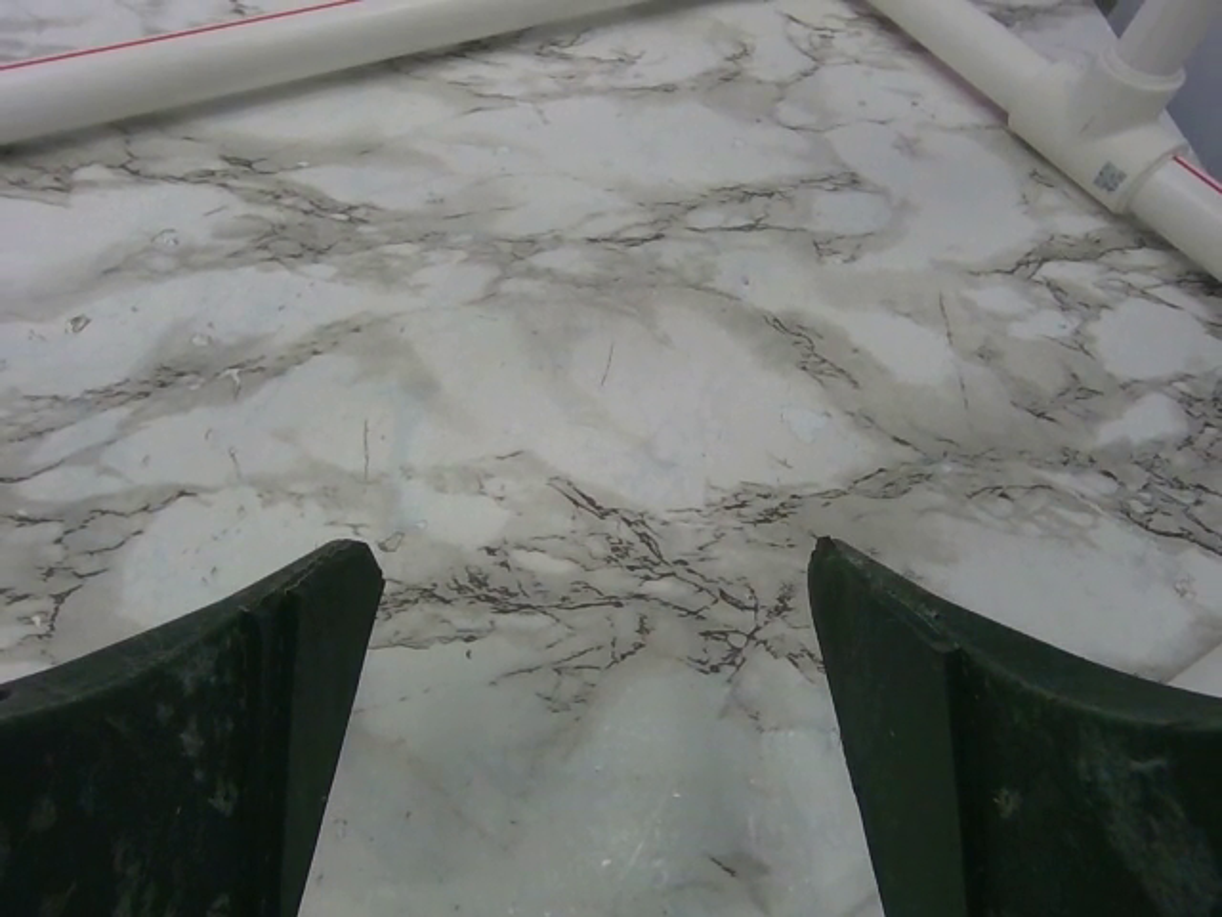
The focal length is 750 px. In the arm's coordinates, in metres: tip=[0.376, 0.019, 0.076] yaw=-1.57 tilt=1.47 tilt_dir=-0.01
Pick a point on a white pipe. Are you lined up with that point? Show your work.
White pipe: at (90, 86)
Going straight down, the gripper lands at: (578, 667)
Error right in the image ≈ -0.191 m
Error up in the image ≈ 0.211 m
Image right, in the arm's axes = (cos(yaw), sin(yaw)) = (cos(-1.57), sin(-1.57)) = (0.001, -1.000)
Image up, in the arm's axes = (-sin(yaw), cos(yaw)) = (1.000, 0.001)
Move = error right * image right + error up * image up = -0.191 * (0.001, -1.000) + 0.211 * (1.000, 0.001) = (0.211, 0.191) m
Goal = tip + move = (0.376, 0.019) + (0.211, 0.191) = (0.587, 0.210) m
Length of the move = sqrt(0.211^2 + 0.191^2) = 0.285 m
Lined up (within 0.02 m)? 0.285 >= 0.02, so no
